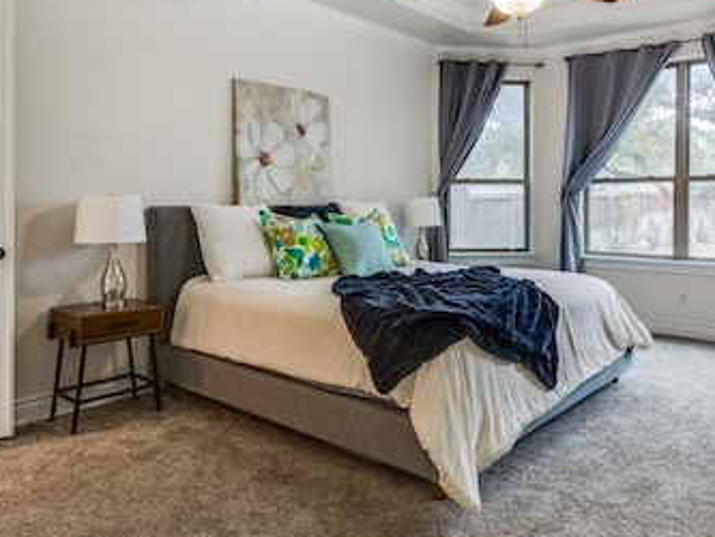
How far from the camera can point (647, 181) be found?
17.0 feet

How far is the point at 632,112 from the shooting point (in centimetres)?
502

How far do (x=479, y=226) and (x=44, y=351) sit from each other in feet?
12.4

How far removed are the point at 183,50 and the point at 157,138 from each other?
0.59m

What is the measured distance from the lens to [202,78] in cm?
405

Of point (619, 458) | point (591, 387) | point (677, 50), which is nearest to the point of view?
point (619, 458)

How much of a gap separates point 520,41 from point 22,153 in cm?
411

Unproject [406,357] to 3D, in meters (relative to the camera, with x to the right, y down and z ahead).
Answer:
(0.20, 0.34, 2.48)

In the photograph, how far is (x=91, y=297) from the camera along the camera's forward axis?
12.1 feet

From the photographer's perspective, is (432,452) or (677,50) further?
(677,50)

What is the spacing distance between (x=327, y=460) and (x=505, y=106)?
13.3ft

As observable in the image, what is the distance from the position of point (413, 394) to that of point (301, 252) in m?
1.57

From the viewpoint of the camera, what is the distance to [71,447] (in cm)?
317

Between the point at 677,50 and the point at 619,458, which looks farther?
the point at 677,50

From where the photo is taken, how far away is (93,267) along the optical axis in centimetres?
368

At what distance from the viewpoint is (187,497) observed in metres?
2.64

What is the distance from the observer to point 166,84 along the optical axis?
12.7ft

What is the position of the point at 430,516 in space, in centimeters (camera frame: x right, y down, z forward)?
(28, 90, 240)

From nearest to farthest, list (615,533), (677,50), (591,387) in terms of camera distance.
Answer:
(615,533)
(591,387)
(677,50)

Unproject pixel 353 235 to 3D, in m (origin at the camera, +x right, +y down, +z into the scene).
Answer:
(-0.01, -0.22, 3.94)

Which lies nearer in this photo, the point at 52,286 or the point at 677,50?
the point at 52,286

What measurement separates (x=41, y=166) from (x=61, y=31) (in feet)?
2.42

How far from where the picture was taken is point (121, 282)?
11.5 ft
